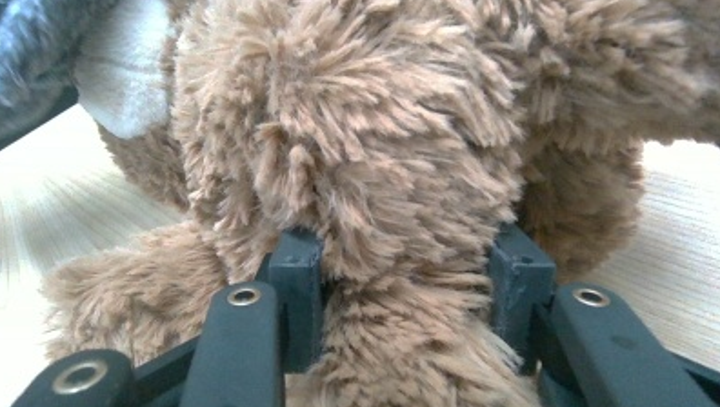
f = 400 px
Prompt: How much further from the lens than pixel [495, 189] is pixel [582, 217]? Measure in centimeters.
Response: 3.0 centimetres

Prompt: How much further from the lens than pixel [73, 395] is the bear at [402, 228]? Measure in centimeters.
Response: 2.9 centimetres

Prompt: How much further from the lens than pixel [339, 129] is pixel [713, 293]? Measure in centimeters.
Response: 4.1 centimetres

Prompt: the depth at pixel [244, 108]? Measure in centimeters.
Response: 8.2 centimetres

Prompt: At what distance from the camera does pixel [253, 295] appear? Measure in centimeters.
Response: 7.1 centimetres

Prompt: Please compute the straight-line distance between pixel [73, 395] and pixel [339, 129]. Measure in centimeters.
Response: 5.7 centimetres

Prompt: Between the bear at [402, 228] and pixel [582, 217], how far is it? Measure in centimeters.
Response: 6.3 centimetres

